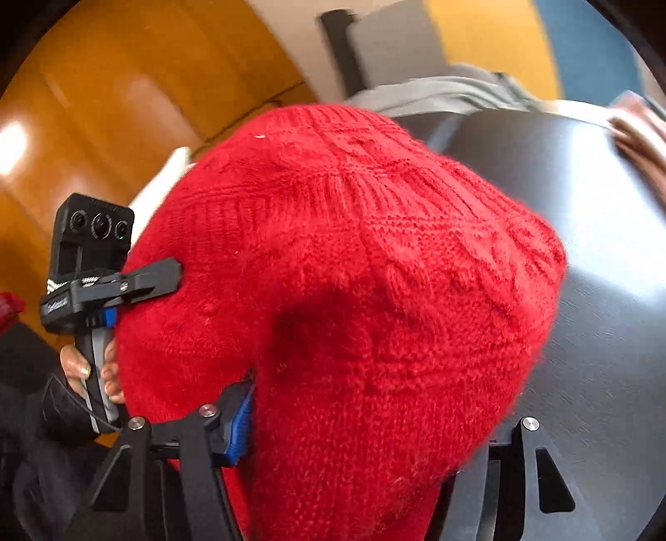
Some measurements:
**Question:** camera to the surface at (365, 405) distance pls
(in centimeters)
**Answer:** 6.4

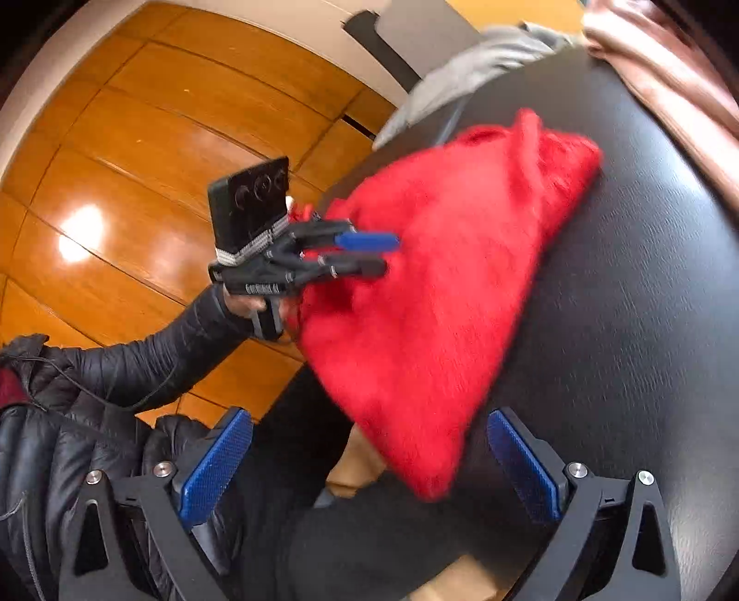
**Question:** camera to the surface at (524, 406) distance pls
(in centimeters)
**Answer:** 13.1

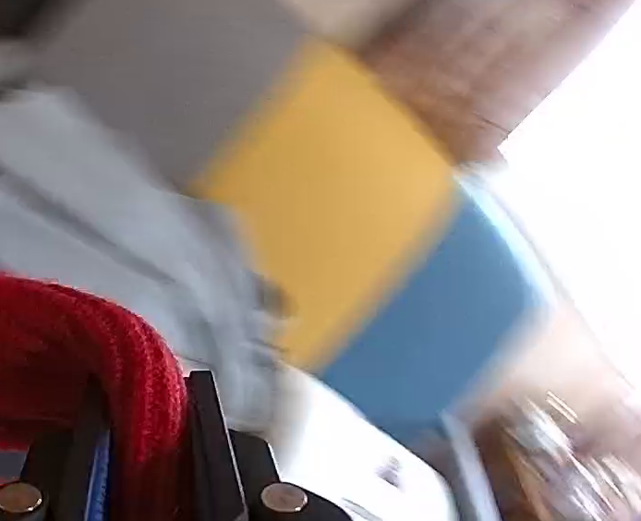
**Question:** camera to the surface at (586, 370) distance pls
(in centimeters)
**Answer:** 164.9

